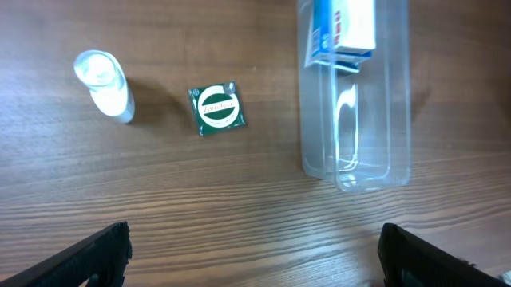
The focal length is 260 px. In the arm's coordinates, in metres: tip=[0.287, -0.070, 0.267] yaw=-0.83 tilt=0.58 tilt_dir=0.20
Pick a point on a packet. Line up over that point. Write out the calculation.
Packet: at (217, 108)
Going straight down, the gripper lands at: (190, 174)
Error right in the picture ~ 0.032 m
Error up in the picture ~ 0.090 m
Picture right, in the arm's axes = (cos(yaw), sin(yaw)) = (cos(-0.83), sin(-0.83)) = (0.675, -0.738)
Picture up, in the arm's axes = (-sin(yaw), cos(yaw)) = (0.738, 0.675)
Move = error right * picture right + error up * picture up = 0.032 * (0.675, -0.738) + 0.090 * (0.738, 0.675) = (0.088, 0.037) m
New position = tip + move = (0.287, -0.070) + (0.088, 0.037) = (0.375, -0.033) m
Distance to move = sqrt(0.088**2 + 0.037**2) = 0.095 m
Lined up before the move (within 0.02 m)? 0.095 >= 0.02, so no
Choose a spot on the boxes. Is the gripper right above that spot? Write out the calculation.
Boxes: at (345, 28)
Going straight down, the gripper lands at: (190, 174)
Error right in the picture ~ 0.185 m
Error up in the picture ~ 0.194 m
Picture right, in the arm's axes = (cos(yaw), sin(yaw)) = (cos(-0.83), sin(-0.83)) = (0.675, -0.738)
Picture up, in the arm's axes = (-sin(yaw), cos(yaw)) = (0.738, 0.675)
Move = error right * picture right + error up * picture up = 0.185 * (0.675, -0.738) + 0.194 * (0.738, 0.675) = (0.268, -0.006) m
New position = tip + move = (0.287, -0.070) + (0.268, -0.006) = (0.555, -0.076) m
Distance to move = sqrt(0.268**2 + (-0.006)**2) = 0.268 m
Lined up (within 0.02 m)? 0.268 >= 0.02, so no
